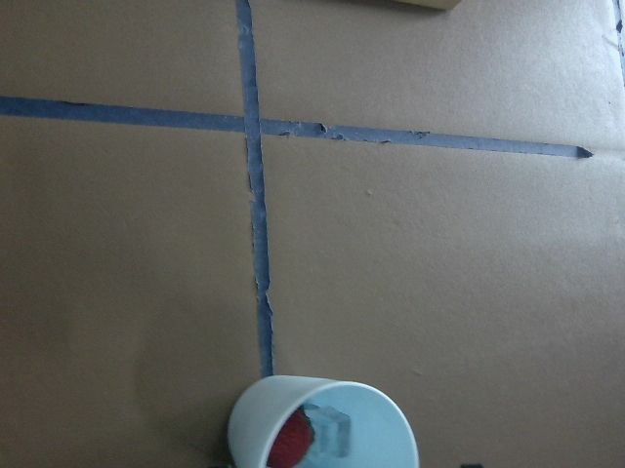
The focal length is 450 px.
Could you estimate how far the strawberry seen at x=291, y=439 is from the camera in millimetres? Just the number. 243
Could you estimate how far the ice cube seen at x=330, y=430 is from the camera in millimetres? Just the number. 251
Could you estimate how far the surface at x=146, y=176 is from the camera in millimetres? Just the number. 250
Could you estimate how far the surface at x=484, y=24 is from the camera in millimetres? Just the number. 376
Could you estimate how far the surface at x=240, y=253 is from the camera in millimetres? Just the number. 268
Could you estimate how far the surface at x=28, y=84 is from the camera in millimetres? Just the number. 231
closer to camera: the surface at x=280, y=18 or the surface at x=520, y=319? surface at x=280, y=18
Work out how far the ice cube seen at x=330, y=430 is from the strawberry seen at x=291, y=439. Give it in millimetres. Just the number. 23
